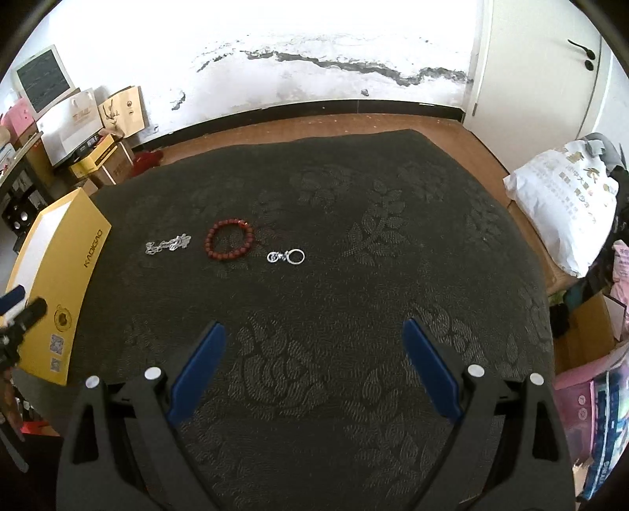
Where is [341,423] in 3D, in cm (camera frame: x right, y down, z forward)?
(2.1, 14.2, 17.0)

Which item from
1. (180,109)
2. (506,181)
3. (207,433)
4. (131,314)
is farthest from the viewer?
(180,109)

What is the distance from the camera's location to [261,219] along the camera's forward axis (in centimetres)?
30.1

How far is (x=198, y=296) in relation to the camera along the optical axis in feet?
0.807

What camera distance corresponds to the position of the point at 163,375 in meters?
0.065

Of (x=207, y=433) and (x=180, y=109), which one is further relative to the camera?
(x=180, y=109)

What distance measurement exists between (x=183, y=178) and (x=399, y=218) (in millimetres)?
371

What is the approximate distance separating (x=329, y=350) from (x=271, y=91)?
152.6 centimetres

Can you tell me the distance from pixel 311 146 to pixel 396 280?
27.9 cm

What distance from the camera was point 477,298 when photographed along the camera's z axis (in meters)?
0.220

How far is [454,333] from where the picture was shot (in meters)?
0.204

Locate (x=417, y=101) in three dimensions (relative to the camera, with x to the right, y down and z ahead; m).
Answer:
(0.689, -1.066, 1.279)

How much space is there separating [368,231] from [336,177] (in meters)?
0.109

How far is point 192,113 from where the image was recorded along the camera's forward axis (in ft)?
4.053

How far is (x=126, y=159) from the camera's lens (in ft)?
3.671

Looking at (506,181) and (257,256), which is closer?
(257,256)

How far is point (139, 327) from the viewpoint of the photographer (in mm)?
226

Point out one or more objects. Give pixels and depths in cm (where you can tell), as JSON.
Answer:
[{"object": "silver chain", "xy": [168, 244]}, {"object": "red bead bracelet", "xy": [229, 239]}, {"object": "yellow box", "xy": [59, 283]}, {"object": "white sack", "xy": [562, 212]}, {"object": "cloth", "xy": [354, 275], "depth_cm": 24.9}]
